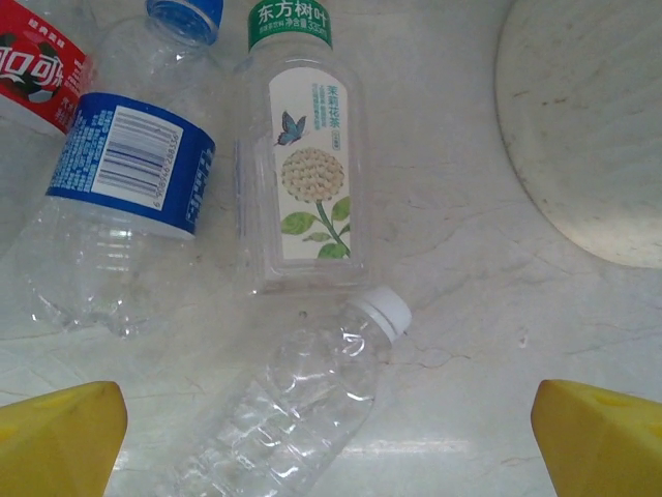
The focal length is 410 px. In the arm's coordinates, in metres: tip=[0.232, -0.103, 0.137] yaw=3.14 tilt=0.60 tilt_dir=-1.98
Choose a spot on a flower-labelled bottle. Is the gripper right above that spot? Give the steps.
Flower-labelled bottle: pixel (302, 144)
Spot straight below the gripper: (266, 339)
Error right in the image ~ 0.006 m
Error up in the image ~ 0.081 m
Image right, in the arm's axes = (cos(yaw), sin(yaw)) = (cos(3.14), sin(3.14)) = (-1.000, 0.002)
Image up, in the arm's axes = (-sin(yaw), cos(yaw)) = (-0.002, -1.000)
Move = error right * image right + error up * image up = 0.006 * (-1.000, 0.002) + 0.081 * (-0.002, -1.000) = (-0.006, -0.081) m
Target = tip + move = (0.232, -0.103) + (-0.006, -0.081) = (0.226, -0.184) m
Distance to move = sqrt((-0.006)**2 + (-0.081)**2) = 0.081 m
Lined up (within 0.02 m)? 0.081 >= 0.02, so no
